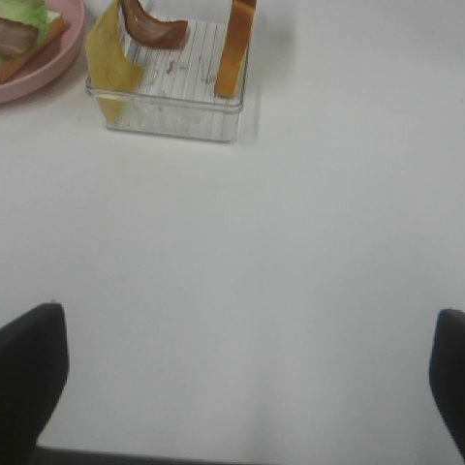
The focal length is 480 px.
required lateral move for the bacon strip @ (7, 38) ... Left.
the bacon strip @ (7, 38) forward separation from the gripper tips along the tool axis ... 378mm.
